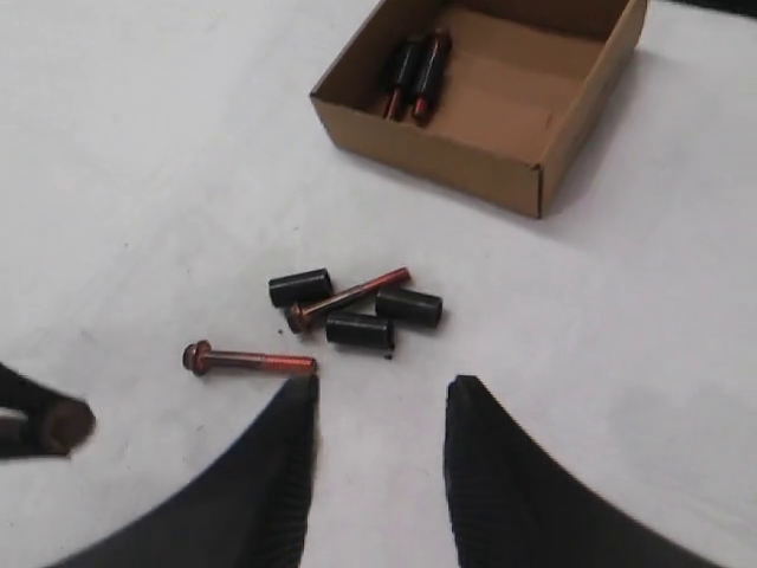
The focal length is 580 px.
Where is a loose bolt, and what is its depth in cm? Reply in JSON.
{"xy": [250, 359], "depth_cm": 31.7}
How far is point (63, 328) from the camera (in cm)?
36.3
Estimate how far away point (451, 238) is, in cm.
33.7
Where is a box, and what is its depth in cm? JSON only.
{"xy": [473, 160], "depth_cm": 31.1}
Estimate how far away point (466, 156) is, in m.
0.313
